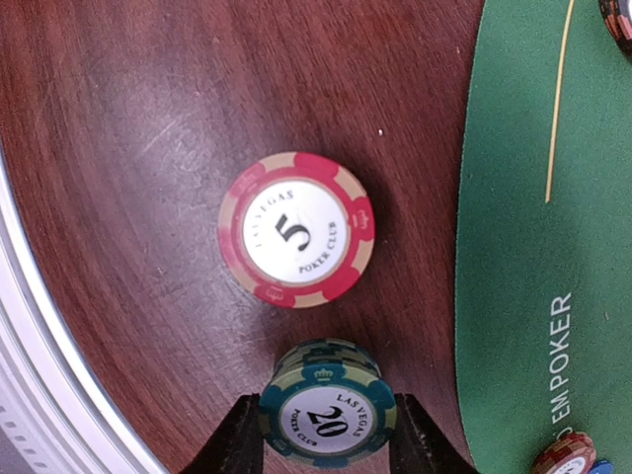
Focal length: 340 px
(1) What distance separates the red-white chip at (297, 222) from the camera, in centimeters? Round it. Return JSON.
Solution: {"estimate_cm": 8}
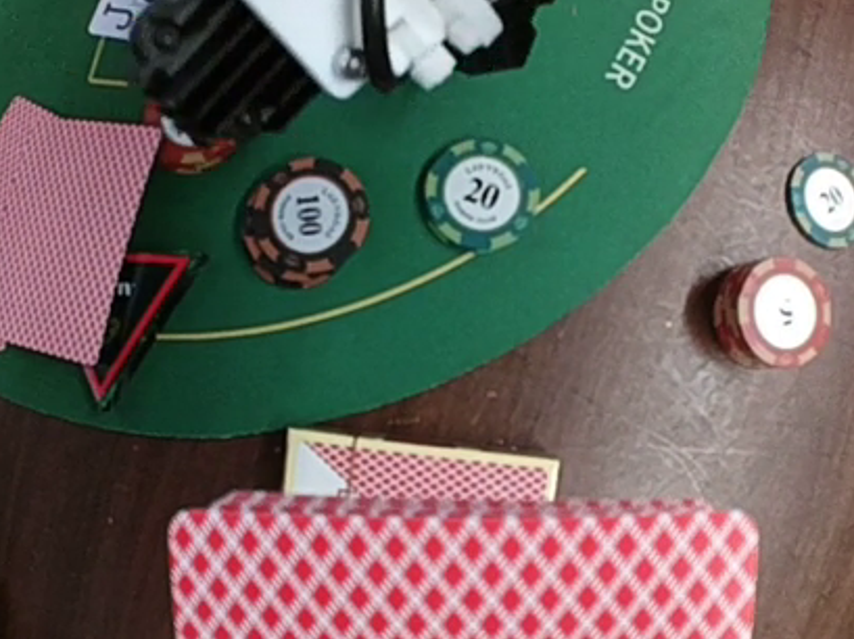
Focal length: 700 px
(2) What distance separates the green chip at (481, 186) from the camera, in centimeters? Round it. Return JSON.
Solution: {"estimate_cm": 24}
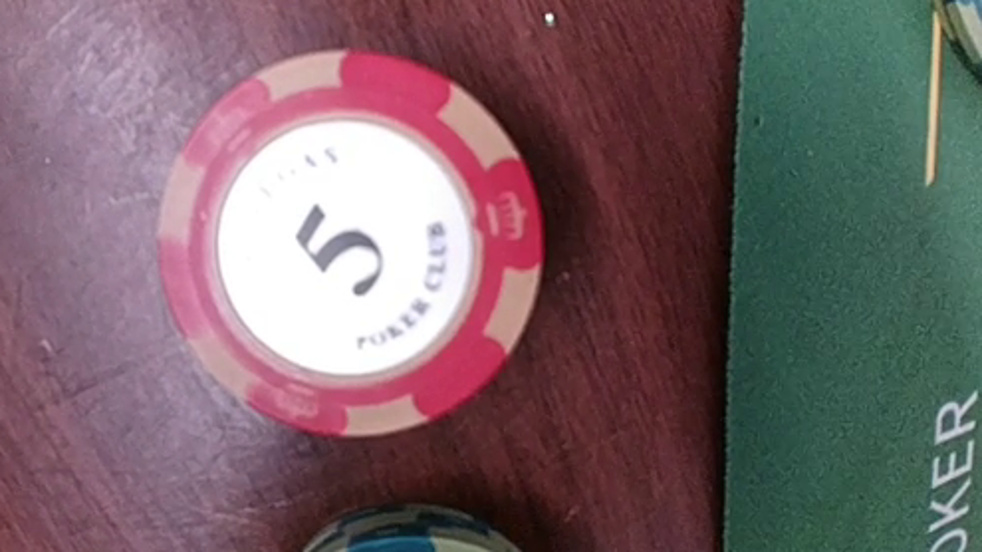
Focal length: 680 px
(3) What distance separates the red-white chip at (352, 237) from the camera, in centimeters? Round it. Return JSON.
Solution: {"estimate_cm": 7}
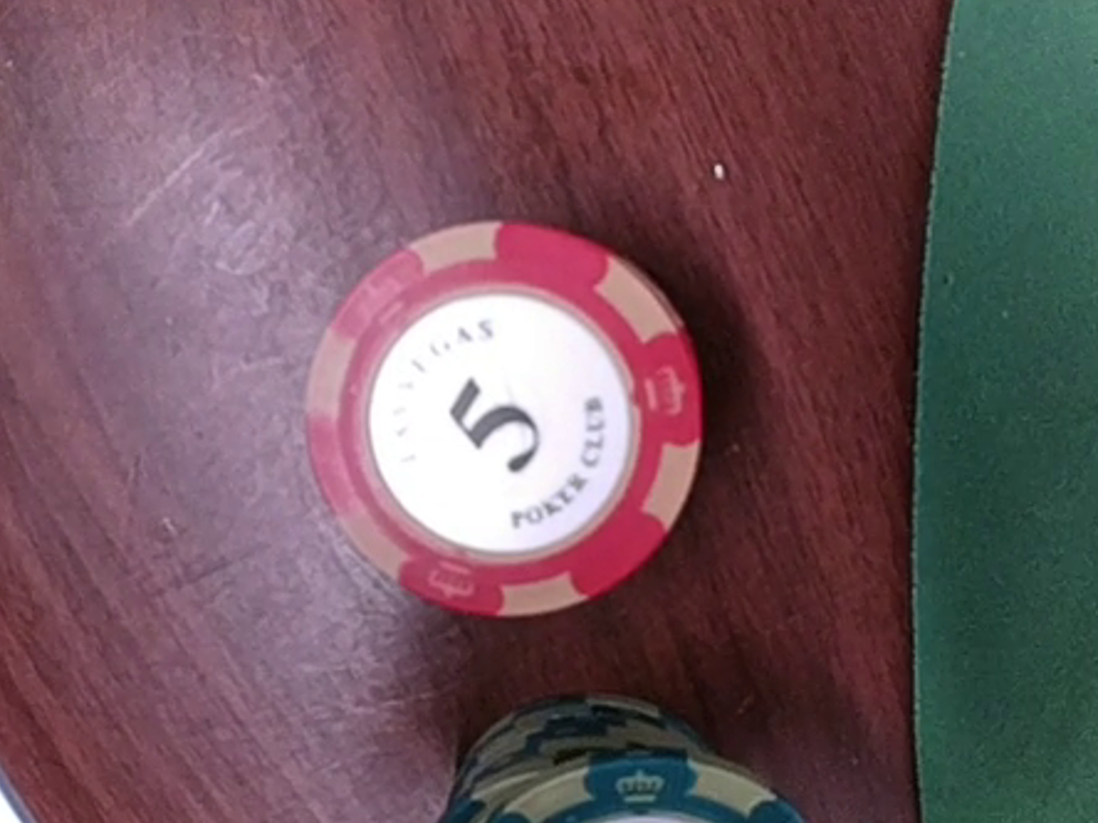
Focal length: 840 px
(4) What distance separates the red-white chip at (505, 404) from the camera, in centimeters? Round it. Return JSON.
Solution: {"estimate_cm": 8}
